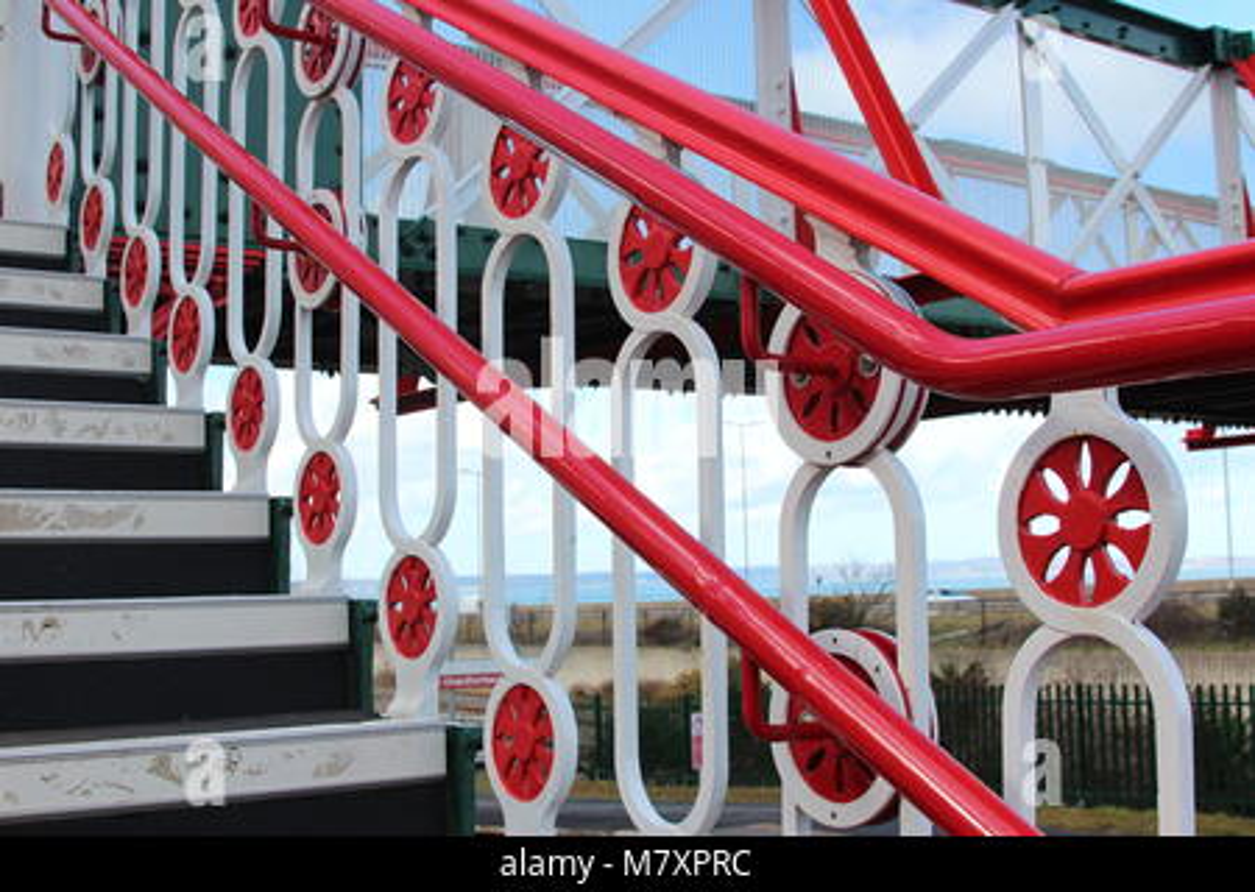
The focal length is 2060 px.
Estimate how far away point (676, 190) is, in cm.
218.9
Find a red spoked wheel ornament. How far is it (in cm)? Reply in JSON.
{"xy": [832, 756], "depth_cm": 212.5}
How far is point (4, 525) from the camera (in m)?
3.198
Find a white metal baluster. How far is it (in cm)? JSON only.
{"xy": [419, 558], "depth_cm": 280.7}
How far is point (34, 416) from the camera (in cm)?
353.7
